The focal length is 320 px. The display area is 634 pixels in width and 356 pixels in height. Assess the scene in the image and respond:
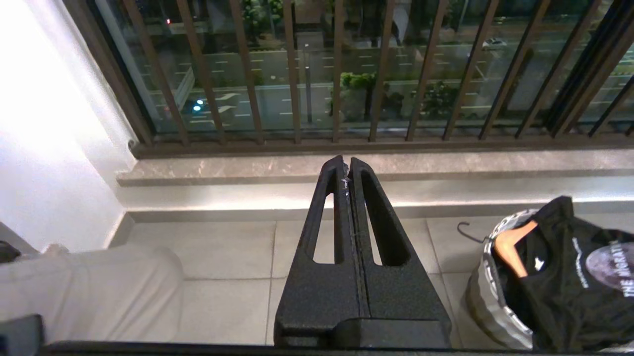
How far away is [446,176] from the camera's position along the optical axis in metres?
1.091

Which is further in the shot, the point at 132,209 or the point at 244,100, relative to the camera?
the point at 132,209

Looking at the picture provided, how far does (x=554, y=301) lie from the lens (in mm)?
715

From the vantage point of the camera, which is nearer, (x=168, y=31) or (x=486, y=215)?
(x=168, y=31)

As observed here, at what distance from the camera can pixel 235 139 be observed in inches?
43.76

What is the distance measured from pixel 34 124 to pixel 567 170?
1609 millimetres

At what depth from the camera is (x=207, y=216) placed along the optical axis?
1.258 meters

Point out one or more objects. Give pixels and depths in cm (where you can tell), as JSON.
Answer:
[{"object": "laundry basket", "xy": [483, 301], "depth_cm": 84.6}, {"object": "wooden hanger", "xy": [512, 246]}, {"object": "dark barred railing", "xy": [297, 74], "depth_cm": 93.9}, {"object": "tiled floor", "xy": [223, 246], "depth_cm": 120.7}, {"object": "black garment", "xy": [569, 287], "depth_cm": 74.0}, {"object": "stone ledge", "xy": [248, 170], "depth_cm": 109.3}]

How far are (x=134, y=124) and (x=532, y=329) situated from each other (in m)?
1.240

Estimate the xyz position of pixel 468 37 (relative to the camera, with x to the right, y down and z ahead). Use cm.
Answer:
(40.7, -38.1, 87.2)

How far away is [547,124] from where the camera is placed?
1122mm

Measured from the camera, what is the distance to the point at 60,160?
945mm

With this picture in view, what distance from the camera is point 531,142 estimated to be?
1.102 meters

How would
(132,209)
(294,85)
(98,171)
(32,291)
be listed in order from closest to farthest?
1. (32,291)
2. (294,85)
3. (98,171)
4. (132,209)

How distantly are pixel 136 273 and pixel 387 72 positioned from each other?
797mm

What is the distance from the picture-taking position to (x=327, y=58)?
2.968ft

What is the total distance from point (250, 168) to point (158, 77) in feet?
1.256

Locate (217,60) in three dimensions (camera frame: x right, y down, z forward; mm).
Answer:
(-281, -334, 916)
